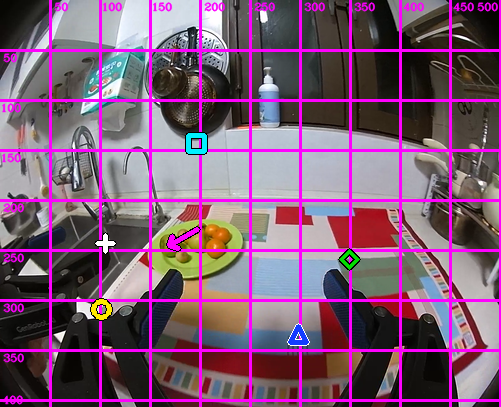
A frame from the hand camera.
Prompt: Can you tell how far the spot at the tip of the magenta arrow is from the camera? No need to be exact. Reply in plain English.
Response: 38 centimetres or so.

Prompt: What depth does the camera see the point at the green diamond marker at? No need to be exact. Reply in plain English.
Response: Roughly 38 centimetres.

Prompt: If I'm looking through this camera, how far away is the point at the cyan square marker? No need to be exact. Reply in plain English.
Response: I'd estimate 56 centimetres.

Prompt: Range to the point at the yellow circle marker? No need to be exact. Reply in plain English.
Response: 24 centimetres or so.

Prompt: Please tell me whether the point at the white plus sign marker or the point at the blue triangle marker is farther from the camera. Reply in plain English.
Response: That would be the point at the white plus sign marker.

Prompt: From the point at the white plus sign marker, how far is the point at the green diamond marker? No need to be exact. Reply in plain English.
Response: Straight line: 71 centimetres.

